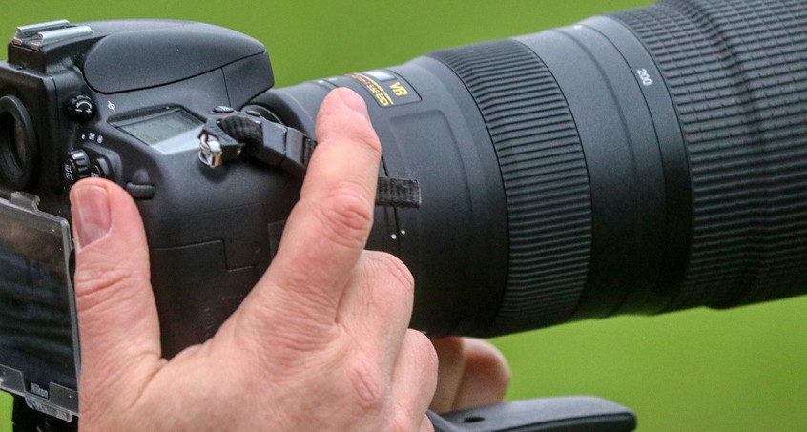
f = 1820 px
The distance of the black camera strap at (283, 153) from the lens zoom ring at (533, 180) is about four inches.
The distance of pixel (391, 112) from pixel (239, 332) is about five inches.
The distance of pixel (784, 101) from pixel (436, 109) is about five inches.
The lens zoom ring at (533, 180) is at a depth of twenty-two inches.
Relative to the camera, the black camera strap at (283, 153) sits at a depth of nineteen inches.
Seen from the camera, pixel (436, 109) lies at a depth of twenty-two inches.
Looking through the camera, pixel (784, 101) is about twenty-three inches away.
The distance from the camera to pixel (239, 332) is eighteen inches.
